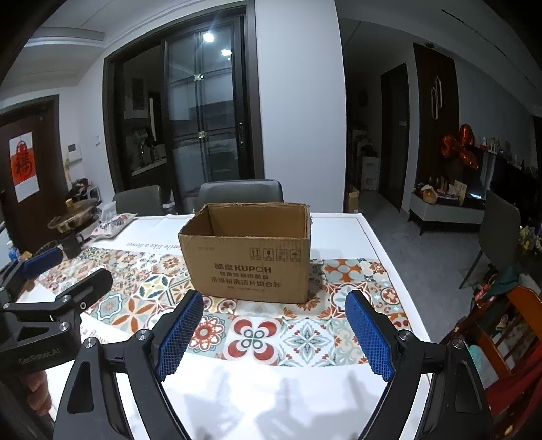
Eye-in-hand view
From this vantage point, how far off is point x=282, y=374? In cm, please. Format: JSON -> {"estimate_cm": 26.0}
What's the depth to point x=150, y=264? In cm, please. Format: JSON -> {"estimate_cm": 52.3}
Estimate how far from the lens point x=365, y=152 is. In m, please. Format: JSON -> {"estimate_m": 3.258}
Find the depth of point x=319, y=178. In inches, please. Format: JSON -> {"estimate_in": 57.6}
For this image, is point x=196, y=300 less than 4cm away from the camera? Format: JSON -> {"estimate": false}
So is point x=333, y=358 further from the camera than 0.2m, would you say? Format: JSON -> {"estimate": true}
